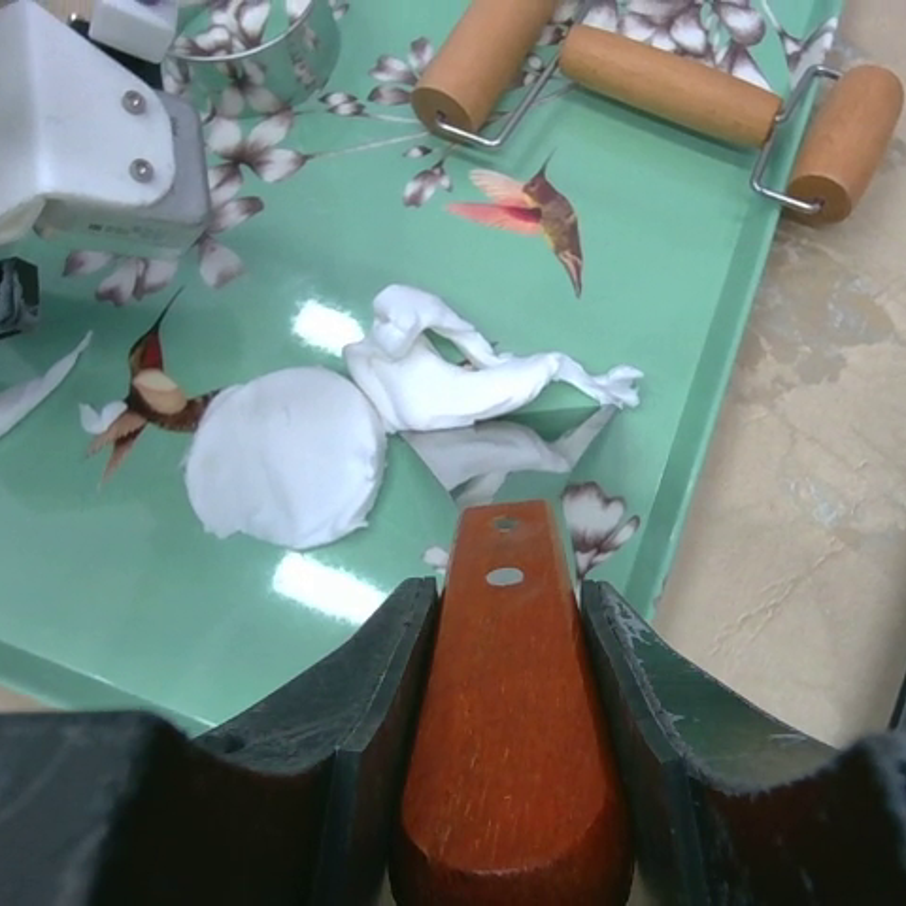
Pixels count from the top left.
To place the reddish-brown wooden handle at column 512, row 812 at the green tray at column 57, row 580, which direction across the image would it travel, left or right? left
Which way across the photo must the green tray at column 57, row 580 be dragged so that it reaches the round wrapper at column 284, row 461? Answer right or left. right
Assess: is the round wrapper at column 284, row 461 narrow enough for a finger spread of 40 millimetres? Answer yes or no. No.
To end up at the reddish-brown wooden handle at column 512, row 812, does the round wrapper at column 284, row 461 have to move farther from the camera or closer to it? closer
